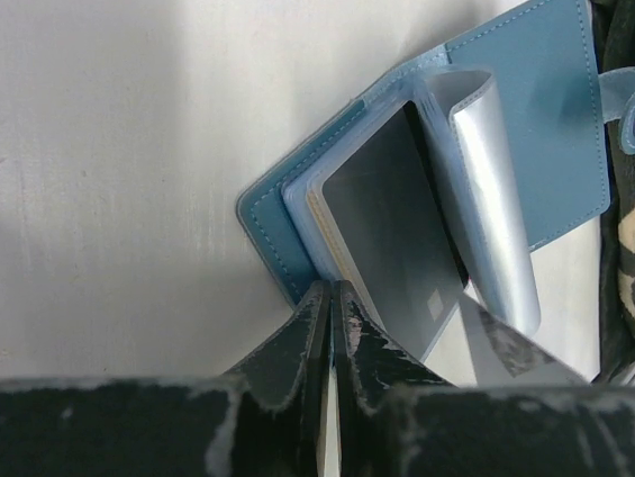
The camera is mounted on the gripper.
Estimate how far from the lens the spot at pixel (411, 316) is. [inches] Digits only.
6.9
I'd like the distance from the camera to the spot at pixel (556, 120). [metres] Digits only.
0.182
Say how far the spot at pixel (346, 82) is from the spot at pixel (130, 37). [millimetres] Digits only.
70
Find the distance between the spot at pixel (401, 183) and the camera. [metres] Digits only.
0.160
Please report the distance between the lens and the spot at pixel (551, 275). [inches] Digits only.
12.1
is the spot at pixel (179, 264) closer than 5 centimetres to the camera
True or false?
False
